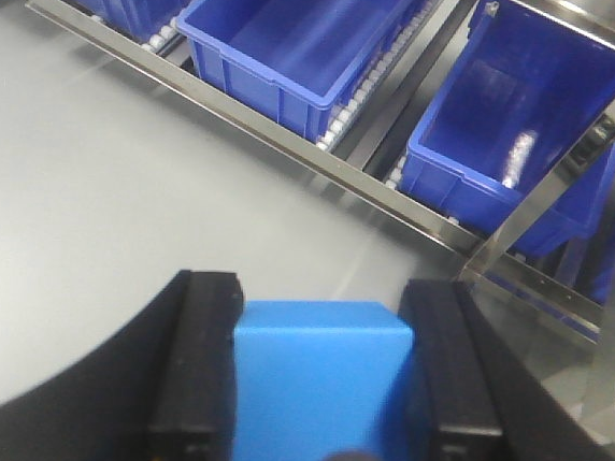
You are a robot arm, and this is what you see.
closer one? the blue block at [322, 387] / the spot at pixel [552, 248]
blue block at [322, 387]
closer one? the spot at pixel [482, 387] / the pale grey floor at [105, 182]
spot at pixel [482, 387]
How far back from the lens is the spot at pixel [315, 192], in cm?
126.8
